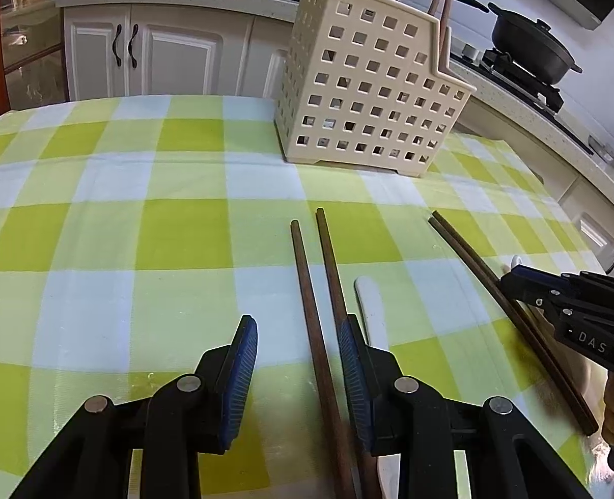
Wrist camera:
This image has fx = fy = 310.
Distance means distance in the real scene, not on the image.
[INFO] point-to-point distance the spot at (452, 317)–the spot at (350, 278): 7.4 centimetres
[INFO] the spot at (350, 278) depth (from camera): 18.6 centimetres
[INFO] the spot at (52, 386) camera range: 9.9 centimetres
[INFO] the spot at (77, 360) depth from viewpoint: 11.2 centimetres
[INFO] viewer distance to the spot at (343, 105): 21.2 centimetres
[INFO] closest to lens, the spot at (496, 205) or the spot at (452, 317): the spot at (452, 317)
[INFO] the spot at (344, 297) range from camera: 17.7 centimetres
